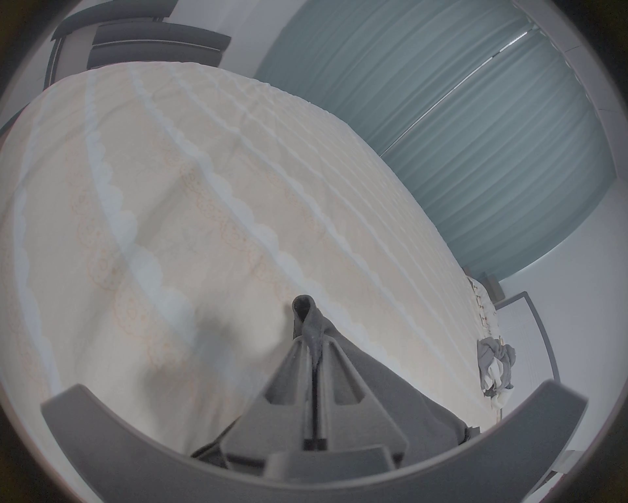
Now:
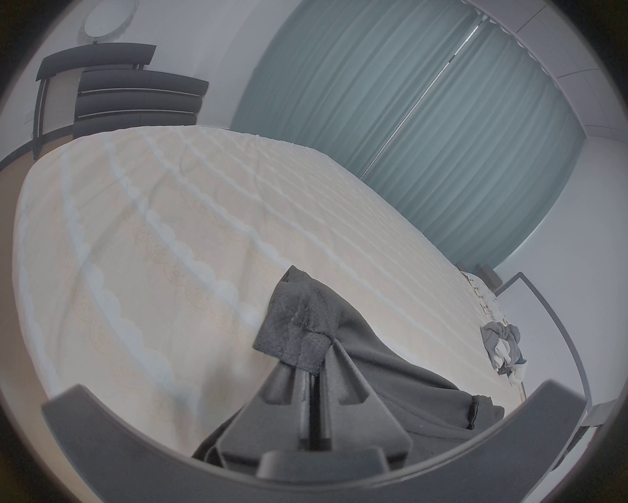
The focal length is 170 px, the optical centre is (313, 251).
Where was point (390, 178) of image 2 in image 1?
[411, 162]
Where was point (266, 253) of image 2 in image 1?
[212, 189]
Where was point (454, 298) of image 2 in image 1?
[458, 303]
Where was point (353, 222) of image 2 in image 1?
[360, 188]
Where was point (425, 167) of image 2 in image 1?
[451, 158]
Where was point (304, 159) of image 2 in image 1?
[317, 118]
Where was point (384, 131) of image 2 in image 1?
[413, 111]
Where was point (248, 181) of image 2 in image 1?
[232, 114]
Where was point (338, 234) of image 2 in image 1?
[335, 193]
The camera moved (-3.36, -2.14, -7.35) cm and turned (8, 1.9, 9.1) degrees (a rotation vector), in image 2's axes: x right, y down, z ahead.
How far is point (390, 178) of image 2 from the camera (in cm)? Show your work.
Match in image 1: (411, 162)
Lens distortion: too large to triangulate
Estimated depth ≈ 134.6 cm
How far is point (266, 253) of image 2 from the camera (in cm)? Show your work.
Match in image 1: (212, 189)
Lens distortion: too large to triangulate
Estimated depth ≈ 19.3 cm
